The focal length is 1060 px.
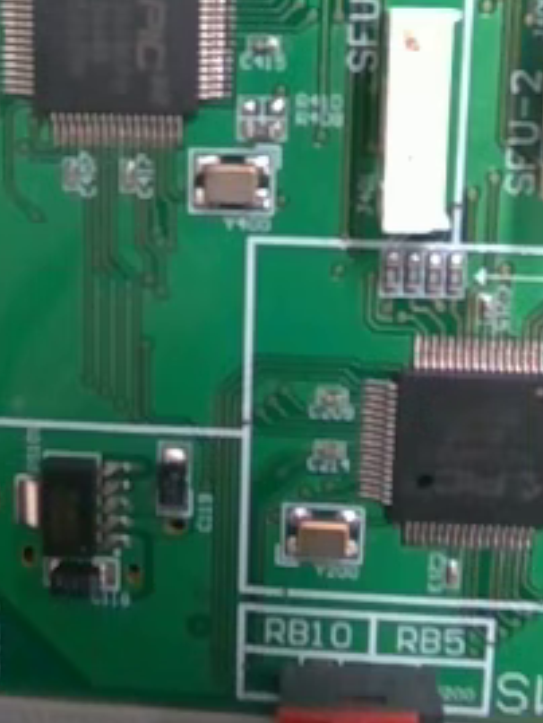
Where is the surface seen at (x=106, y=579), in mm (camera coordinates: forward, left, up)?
(72, 11, -14)

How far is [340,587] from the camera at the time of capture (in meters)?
0.07

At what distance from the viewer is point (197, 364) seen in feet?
0.22

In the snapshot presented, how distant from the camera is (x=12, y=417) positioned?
6.8 cm

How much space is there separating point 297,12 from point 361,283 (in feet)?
0.06

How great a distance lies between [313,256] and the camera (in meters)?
0.06

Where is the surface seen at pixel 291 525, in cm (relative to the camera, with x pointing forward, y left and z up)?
(7.0, -0.1, -1.0)

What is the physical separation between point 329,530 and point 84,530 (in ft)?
0.05

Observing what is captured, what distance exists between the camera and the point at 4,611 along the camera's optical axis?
7.3 centimetres

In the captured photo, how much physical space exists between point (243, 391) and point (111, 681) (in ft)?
0.07

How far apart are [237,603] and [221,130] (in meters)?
0.03

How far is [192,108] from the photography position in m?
0.06

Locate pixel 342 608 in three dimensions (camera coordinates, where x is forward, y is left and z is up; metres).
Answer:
(0.072, -0.004, -0.016)

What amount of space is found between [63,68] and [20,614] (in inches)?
1.44

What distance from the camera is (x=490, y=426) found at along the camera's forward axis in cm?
6.7

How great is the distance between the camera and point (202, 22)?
0.195 feet

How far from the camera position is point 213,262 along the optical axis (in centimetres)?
6.4
